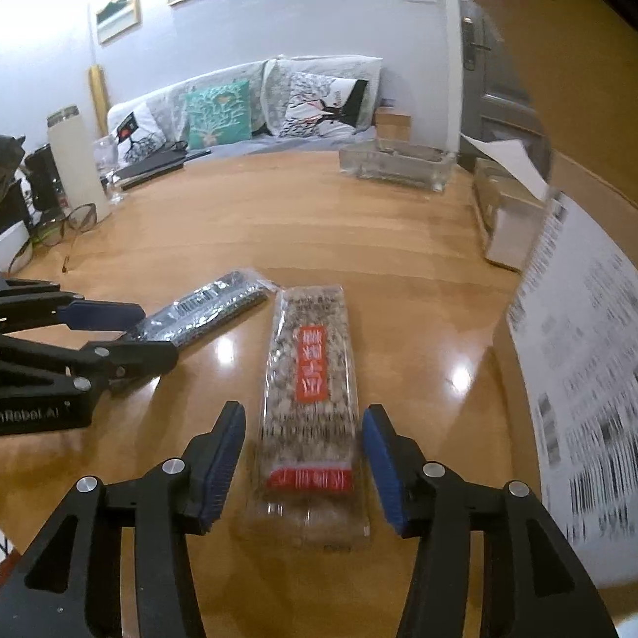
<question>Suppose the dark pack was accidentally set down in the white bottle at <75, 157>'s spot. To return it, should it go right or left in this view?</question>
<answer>right</answer>
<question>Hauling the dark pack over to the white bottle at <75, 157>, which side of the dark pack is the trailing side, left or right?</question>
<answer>right</answer>
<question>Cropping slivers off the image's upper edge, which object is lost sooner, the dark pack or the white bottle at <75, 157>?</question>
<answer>the white bottle</answer>
